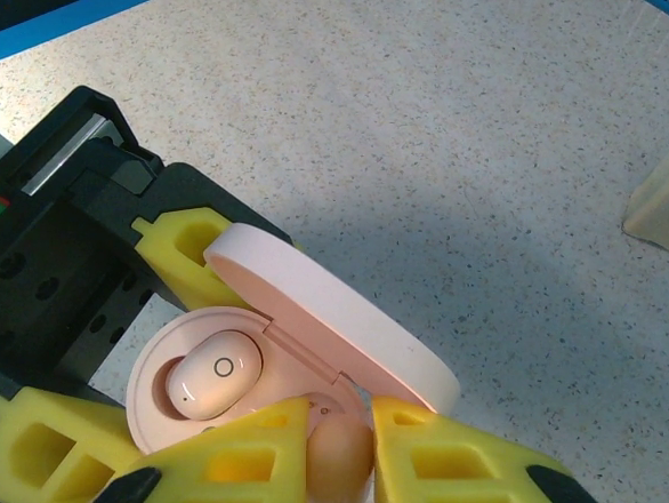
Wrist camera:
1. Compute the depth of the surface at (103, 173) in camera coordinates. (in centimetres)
10.9
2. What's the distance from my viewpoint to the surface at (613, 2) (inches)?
17.0
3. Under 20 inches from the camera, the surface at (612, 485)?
Yes.
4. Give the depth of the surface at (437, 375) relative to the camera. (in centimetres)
8.1
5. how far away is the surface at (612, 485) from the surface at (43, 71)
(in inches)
22.3
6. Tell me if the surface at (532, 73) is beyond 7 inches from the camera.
Yes.
